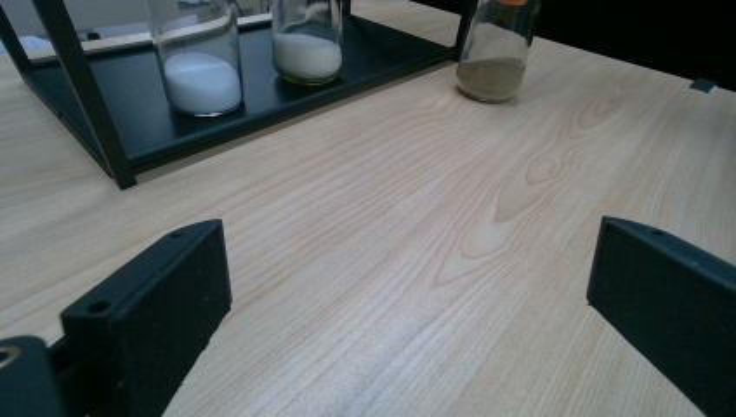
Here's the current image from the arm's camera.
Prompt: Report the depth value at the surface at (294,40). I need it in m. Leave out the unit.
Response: 0.339

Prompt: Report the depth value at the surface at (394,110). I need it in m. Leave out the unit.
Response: 0.387

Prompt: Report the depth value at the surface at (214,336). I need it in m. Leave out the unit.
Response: 0.169

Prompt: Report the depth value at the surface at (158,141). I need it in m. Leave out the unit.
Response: 0.272

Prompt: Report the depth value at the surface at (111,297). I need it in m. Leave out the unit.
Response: 0.060

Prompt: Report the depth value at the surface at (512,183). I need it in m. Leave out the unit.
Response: 0.299

